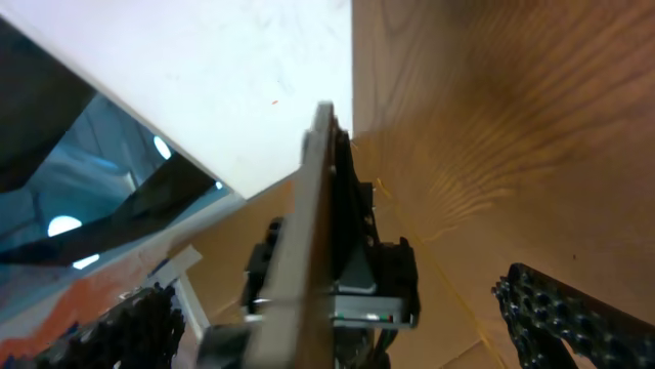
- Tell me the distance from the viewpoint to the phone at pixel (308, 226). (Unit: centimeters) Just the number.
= 8.3
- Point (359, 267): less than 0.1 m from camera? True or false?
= false
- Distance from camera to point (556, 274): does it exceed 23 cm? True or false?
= true
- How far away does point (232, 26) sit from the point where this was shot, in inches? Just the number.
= 17.1
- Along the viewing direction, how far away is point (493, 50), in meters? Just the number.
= 0.288
